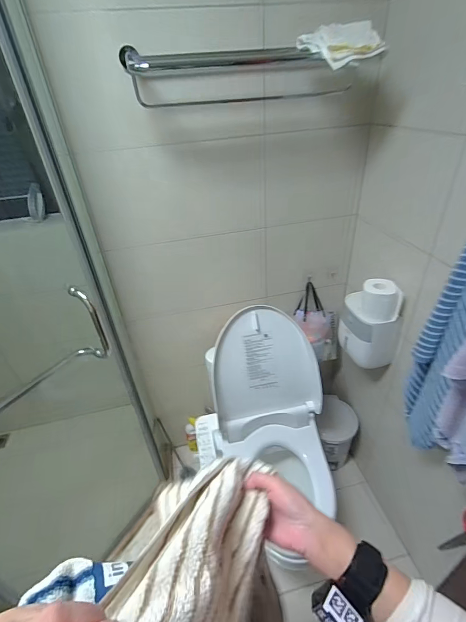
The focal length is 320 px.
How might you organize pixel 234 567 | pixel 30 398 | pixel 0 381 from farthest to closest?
pixel 30 398 > pixel 0 381 > pixel 234 567

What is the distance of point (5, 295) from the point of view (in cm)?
179.1

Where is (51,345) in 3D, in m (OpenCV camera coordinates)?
(-1.135, 0.218, 2.014)

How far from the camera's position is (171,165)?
114.7cm

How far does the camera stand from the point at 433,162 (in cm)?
87.8

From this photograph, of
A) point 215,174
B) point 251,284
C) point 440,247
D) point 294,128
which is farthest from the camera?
point 251,284

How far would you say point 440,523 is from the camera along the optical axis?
1.128 m

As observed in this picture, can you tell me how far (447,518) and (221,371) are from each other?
91.5cm

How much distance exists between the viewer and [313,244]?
4.319 ft

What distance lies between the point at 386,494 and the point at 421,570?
0.267 metres

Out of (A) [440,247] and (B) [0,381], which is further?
(B) [0,381]

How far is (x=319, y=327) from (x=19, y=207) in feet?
5.286

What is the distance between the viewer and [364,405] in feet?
4.921

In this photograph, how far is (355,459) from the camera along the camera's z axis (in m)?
1.710

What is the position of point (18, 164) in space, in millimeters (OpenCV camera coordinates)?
(-1003, -684, 1511)

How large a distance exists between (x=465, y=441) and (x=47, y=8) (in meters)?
1.435

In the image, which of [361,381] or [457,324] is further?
[361,381]

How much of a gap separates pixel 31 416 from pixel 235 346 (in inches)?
65.55

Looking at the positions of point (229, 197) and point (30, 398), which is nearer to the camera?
point (229, 197)

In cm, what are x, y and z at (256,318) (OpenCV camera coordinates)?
(8.4, 2.8, 116.8)

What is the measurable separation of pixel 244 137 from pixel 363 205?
20.35 inches

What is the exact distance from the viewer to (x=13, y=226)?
1.669m

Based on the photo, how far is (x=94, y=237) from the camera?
107.3 cm
